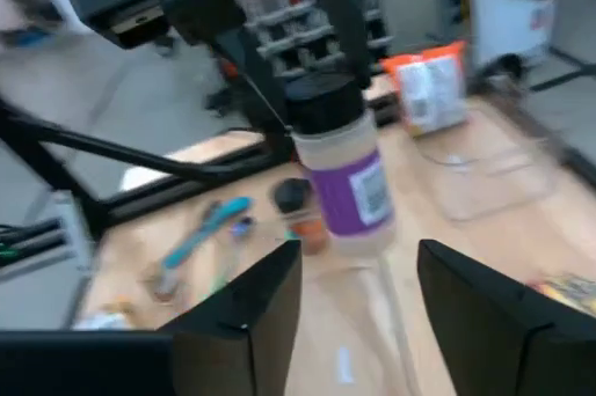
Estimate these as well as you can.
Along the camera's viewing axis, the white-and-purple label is 0.21 m out.
